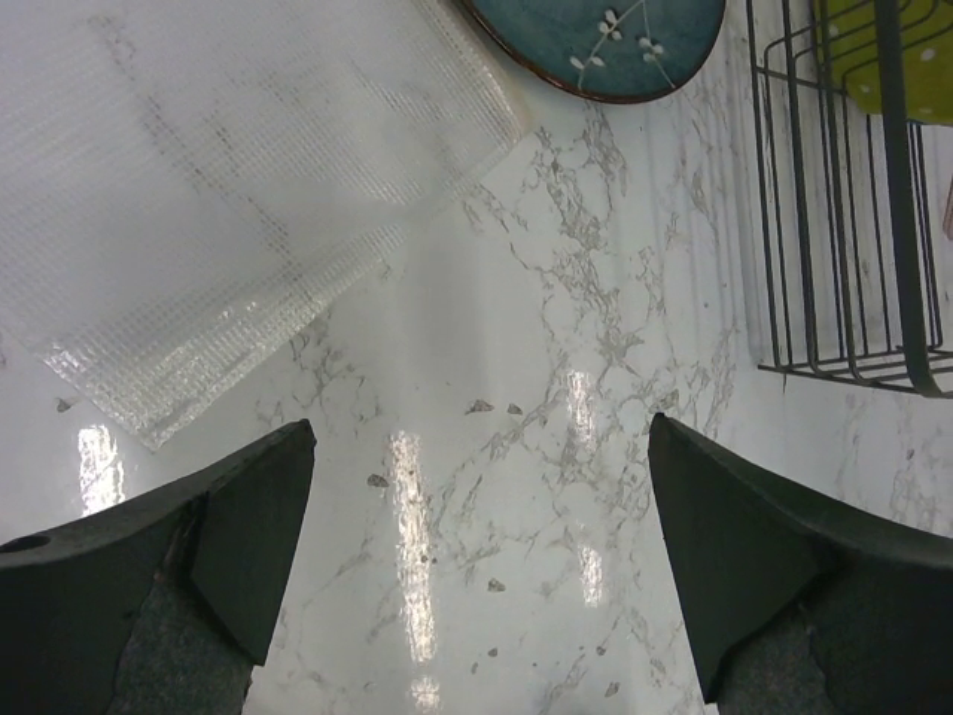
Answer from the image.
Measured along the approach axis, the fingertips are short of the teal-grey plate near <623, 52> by 26.3 cm.
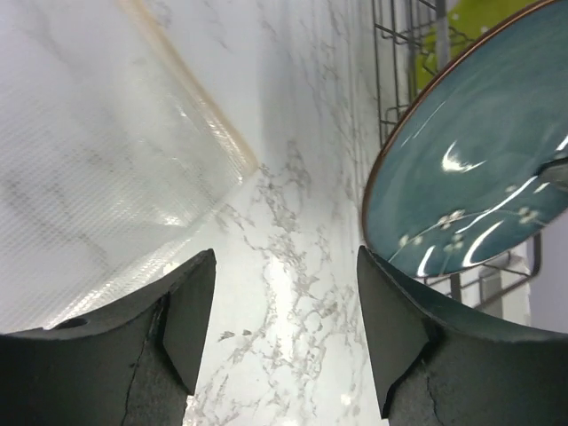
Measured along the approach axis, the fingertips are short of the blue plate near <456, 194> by 9.2 cm.
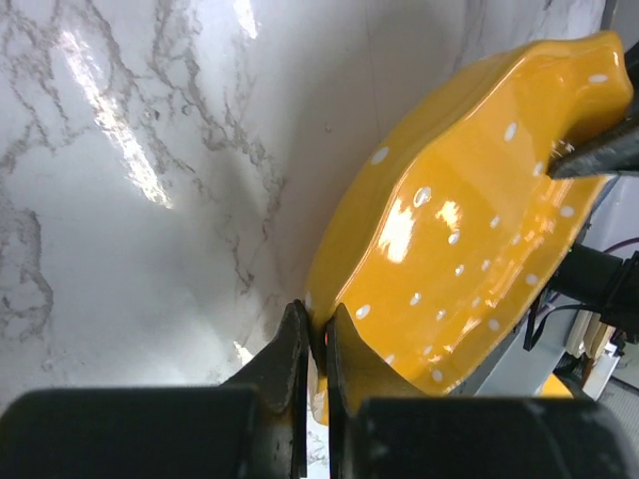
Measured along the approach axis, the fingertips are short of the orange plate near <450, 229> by 4.4 cm.
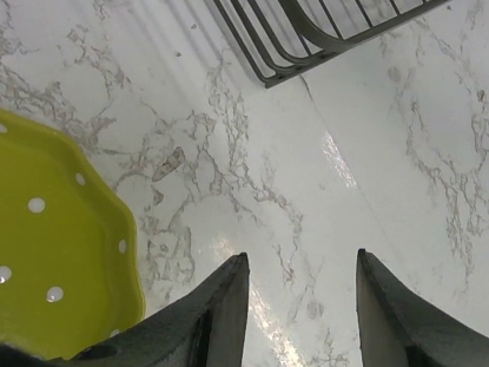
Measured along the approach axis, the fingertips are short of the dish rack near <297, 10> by 11.4 cm.
